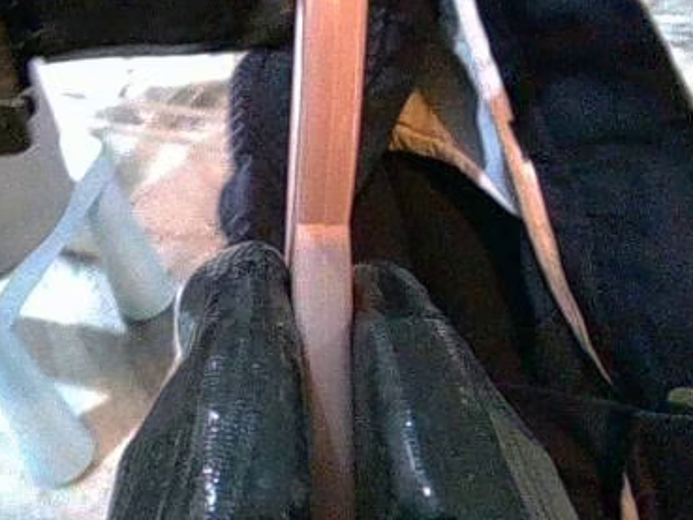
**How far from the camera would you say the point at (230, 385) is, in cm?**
6.5 centimeters

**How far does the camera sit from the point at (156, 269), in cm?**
102.9 centimeters

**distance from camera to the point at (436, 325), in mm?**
79 millimeters

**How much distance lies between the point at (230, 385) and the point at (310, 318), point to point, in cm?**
1.7 centimeters

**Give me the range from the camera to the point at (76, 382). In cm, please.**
98.6 centimeters

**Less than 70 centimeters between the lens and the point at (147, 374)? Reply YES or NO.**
NO

